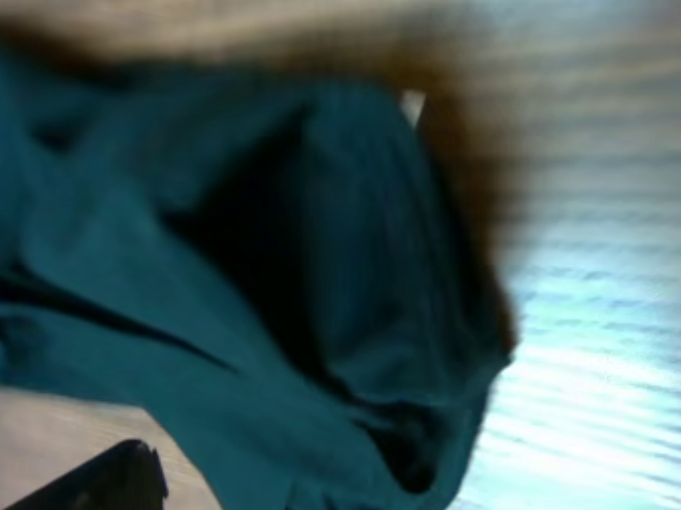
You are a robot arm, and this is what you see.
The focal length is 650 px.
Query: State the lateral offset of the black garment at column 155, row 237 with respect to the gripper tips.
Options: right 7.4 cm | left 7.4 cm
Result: left 7.4 cm
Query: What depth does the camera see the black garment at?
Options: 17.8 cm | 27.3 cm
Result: 17.8 cm
